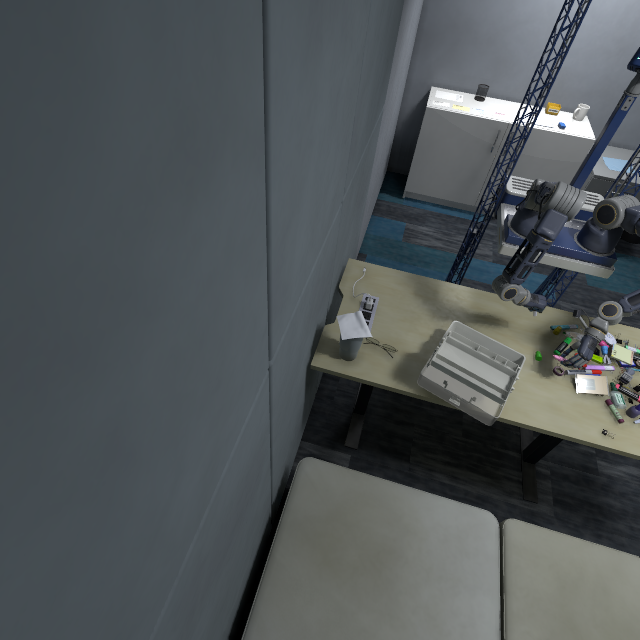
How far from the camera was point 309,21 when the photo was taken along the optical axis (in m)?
0.575

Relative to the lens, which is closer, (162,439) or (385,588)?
(162,439)

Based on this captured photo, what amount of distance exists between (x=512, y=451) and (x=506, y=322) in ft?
2.731

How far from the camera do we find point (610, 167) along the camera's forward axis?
3073 mm

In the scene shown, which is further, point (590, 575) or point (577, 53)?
point (577, 53)

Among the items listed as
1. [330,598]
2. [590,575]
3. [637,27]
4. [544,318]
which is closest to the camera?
[330,598]

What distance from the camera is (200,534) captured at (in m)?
0.707

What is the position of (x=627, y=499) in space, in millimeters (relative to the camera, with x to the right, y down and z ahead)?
(1512, 882, 2065)

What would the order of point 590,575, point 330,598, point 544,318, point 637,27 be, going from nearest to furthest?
point 330,598 < point 590,575 < point 544,318 < point 637,27

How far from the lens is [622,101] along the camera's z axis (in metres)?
1.460

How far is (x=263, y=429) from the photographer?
1.026m

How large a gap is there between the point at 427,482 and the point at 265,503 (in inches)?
37.72

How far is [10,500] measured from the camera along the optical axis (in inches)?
10.13

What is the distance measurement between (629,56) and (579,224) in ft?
6.506

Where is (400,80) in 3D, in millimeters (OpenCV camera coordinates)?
(538, -1601, 2809)

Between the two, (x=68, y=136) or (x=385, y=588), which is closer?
(x=68, y=136)

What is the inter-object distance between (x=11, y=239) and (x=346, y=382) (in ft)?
7.292

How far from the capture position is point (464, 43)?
10.158 feet

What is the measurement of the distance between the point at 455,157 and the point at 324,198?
2676mm

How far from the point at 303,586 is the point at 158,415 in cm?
123.2

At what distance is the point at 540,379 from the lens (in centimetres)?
156.8

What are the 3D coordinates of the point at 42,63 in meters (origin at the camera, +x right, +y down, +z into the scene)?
(-0.134, -0.124, 0.203)

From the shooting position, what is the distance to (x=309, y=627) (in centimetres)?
130.9
